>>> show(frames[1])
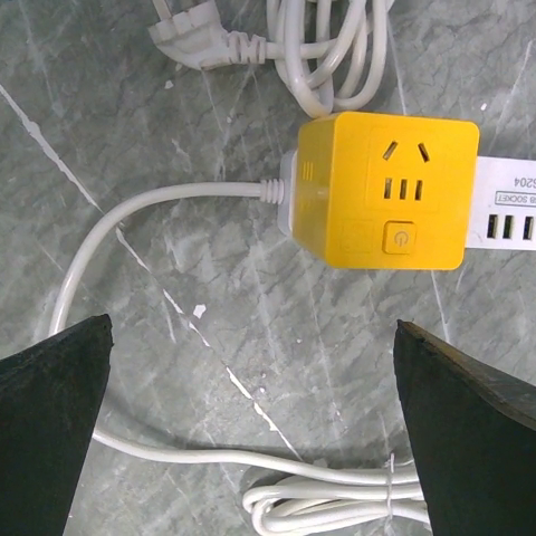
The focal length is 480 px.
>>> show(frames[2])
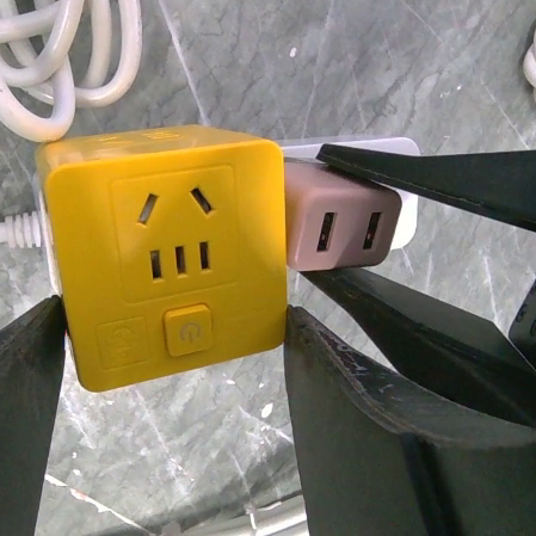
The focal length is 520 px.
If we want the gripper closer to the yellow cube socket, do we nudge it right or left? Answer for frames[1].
Right
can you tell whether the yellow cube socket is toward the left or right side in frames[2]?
Left
